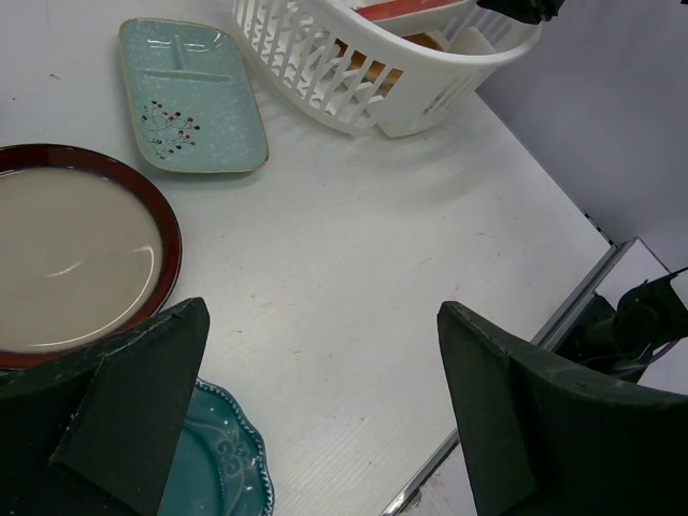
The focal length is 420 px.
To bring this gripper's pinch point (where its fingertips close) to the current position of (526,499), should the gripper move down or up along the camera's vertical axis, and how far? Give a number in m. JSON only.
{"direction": "down", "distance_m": 0.029}

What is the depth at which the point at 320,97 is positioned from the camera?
1.653 feet

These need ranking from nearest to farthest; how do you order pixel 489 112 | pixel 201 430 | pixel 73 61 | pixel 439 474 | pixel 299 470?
1. pixel 201 430
2. pixel 299 470
3. pixel 439 474
4. pixel 73 61
5. pixel 489 112

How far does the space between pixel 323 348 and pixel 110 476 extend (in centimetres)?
32.3

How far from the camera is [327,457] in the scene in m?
0.364

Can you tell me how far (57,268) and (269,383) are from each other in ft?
0.664

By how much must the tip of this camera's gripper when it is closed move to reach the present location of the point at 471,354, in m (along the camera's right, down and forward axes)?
(0.041, 0.008, -0.039)

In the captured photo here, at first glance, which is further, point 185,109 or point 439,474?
point 185,109

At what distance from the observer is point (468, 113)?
2.253 ft

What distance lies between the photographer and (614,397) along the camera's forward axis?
2.47 inches

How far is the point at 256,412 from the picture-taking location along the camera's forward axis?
359 mm

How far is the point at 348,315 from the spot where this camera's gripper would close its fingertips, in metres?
0.289

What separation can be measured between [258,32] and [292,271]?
1.032 feet

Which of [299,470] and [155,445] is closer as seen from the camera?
[155,445]

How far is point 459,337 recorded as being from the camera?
123 mm

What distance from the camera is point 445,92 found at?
51.9cm

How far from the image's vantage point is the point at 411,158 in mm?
582

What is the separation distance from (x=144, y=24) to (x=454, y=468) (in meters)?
0.578

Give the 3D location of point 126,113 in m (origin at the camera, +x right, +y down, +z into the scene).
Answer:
(-0.220, -0.156, 0.439)

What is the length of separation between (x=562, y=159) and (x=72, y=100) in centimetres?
73.0

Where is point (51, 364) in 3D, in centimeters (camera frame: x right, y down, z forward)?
(-6.0, 2.2, 8.8)

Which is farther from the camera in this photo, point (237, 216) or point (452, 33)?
point (452, 33)

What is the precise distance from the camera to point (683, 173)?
0.621 m

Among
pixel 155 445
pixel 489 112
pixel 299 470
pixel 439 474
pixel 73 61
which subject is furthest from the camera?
pixel 489 112

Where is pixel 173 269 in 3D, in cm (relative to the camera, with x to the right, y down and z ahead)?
(-14.2, 0.6, 36.8)

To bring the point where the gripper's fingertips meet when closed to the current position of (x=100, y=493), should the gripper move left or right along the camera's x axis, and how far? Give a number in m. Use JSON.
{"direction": "left", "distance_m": 0.043}

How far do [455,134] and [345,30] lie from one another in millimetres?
294
